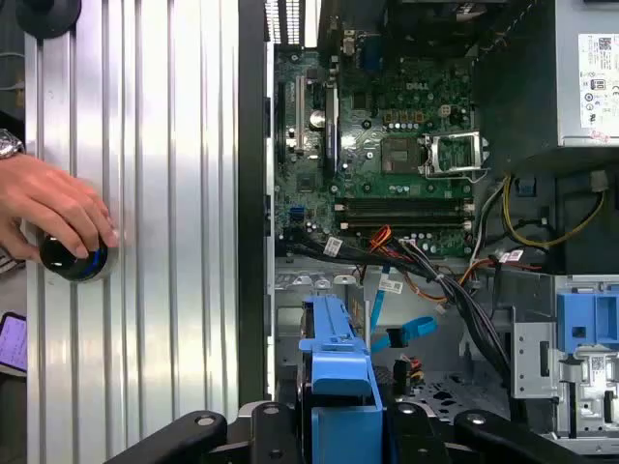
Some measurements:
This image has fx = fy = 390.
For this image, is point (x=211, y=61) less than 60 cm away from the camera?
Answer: Yes.
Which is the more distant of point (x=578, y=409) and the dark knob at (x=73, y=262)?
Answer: The dark knob at (x=73, y=262).
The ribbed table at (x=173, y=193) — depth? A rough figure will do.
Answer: Approx. 46 cm.
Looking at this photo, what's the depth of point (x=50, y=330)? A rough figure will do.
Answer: Approx. 46 cm.
